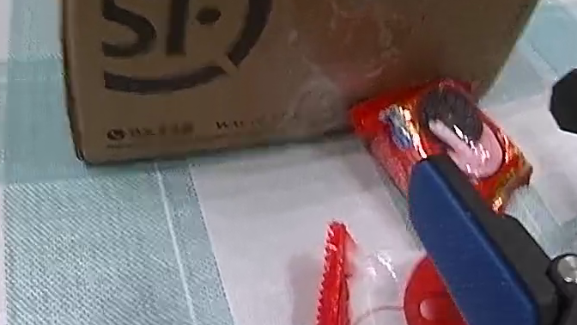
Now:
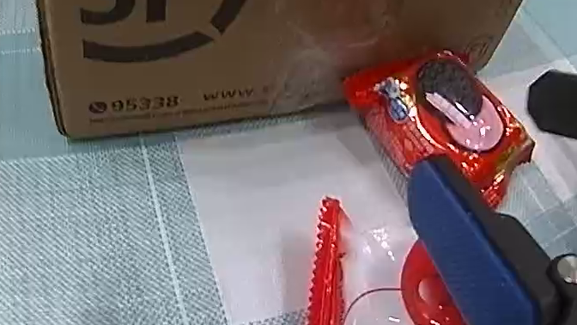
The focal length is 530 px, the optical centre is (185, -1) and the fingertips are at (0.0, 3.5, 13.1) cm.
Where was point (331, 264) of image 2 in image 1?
[338, 284]
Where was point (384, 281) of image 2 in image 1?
[388, 300]
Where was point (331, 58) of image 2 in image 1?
[339, 88]
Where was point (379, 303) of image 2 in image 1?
[383, 320]
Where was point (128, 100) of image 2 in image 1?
[145, 127]
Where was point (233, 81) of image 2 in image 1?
[246, 110]
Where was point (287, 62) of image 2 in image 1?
[296, 92]
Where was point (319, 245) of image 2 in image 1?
[327, 267]
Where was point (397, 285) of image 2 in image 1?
[400, 304]
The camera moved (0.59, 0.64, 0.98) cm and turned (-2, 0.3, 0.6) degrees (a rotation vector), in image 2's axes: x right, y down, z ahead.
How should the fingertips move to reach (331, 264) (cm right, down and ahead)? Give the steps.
In image 1: (338, 284)
Lens distortion: too large to triangulate
Depth ≈ 16.8 cm
Right of the camera ≈ 5.3 cm
Down from the camera ≈ 9.5 cm
From the fingertips = (right, down, depth) - fingertips = (5.3, 9.5, 16.8) - (0.0, 3.5, 13.1) = (5.3, 6.0, 3.7) cm
Between the fingers? no
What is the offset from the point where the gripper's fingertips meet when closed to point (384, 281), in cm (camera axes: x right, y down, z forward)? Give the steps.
In image 1: (388, 300)
Lens distortion: too large to triangulate
Depth ≈ 15.7 cm
Right of the camera ≈ 7.0 cm
Down from the camera ≈ 9.9 cm
From the fingertips = (right, down, depth) - fingertips = (7.0, 9.9, 15.7) - (0.0, 3.5, 13.1) = (7.0, 6.4, 2.6) cm
Between the fingers? no
